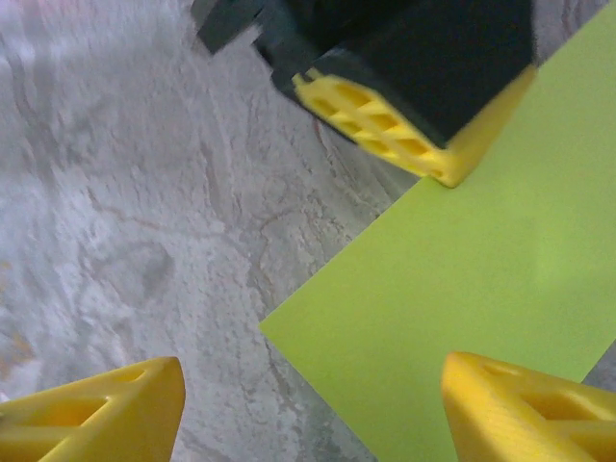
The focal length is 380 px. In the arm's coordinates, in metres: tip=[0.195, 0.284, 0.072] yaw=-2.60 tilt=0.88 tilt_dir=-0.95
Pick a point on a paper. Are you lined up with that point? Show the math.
Paper: at (481, 270)
Where the gripper would land if lowered straight down: (320, 378)
Error right in the image ≈ 0.053 m
Error up in the image ≈ 0.032 m
Image right, in the arm's axes = (cos(yaw), sin(yaw)) = (cos(-2.60), sin(-2.60)) = (-0.857, -0.516)
Image up, in the arm's axes = (-sin(yaw), cos(yaw)) = (0.516, -0.857)
Move = error right × image right + error up × image up = 0.053 × (-0.857, -0.516) + 0.032 × (0.516, -0.857) = (-0.029, -0.055) m
Target = tip + move = (0.195, 0.284) + (-0.029, -0.055) = (0.166, 0.229) m
Distance to move = √((-0.029)² + (-0.055)²) = 0.062 m
Lined up (within 0.02 m)? 0.062 ≥ 0.02, so no
